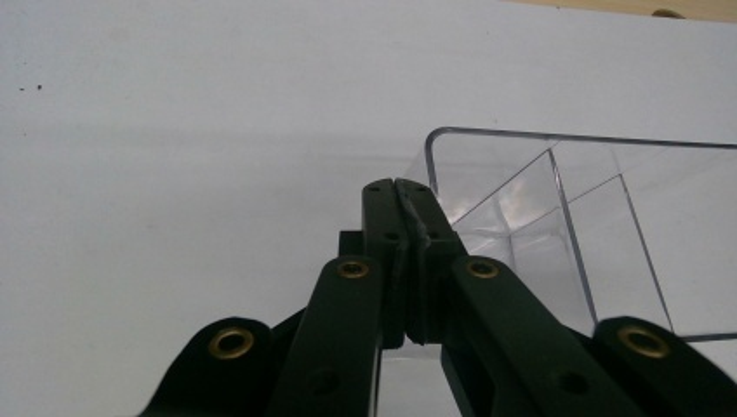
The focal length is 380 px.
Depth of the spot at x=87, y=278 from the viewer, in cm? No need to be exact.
approximately 17 cm
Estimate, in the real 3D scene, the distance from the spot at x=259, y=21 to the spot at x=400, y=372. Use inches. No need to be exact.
approximately 9 in
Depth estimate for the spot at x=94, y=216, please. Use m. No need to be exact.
approximately 0.17 m
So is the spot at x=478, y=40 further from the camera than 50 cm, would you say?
no
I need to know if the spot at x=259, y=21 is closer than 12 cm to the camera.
no
